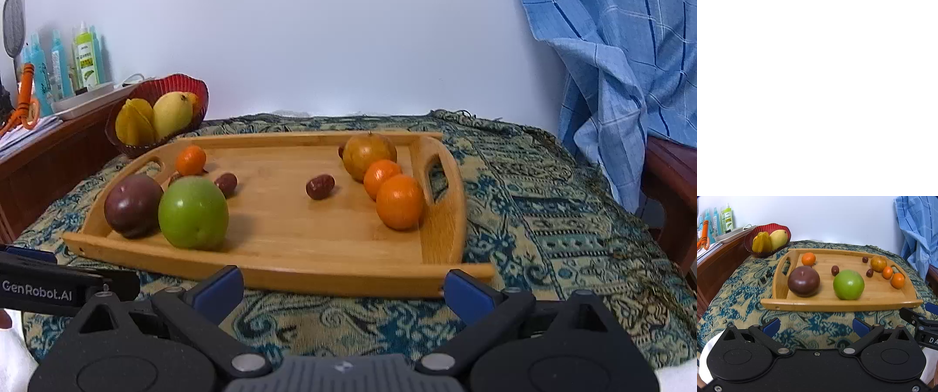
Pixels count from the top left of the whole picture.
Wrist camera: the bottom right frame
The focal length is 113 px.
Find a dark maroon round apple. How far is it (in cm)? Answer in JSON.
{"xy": [803, 281], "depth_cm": 20.4}
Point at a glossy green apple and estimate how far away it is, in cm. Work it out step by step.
Pixel: (848, 284)
Edges: (848, 269), (848, 300)
Span in pixels = 300 - 269 = 31 px
Actual span: about 5.5 cm
Depth = focal length * actual span / span in pixels = 113 * 5.5 / 31 = 20.0 cm
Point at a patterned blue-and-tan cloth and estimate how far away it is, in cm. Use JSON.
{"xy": [742, 292], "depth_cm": 24.8}
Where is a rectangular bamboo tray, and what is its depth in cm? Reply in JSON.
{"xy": [840, 303], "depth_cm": 19.2}
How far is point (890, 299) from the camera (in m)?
0.23
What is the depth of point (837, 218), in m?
0.55
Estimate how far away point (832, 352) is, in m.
0.06
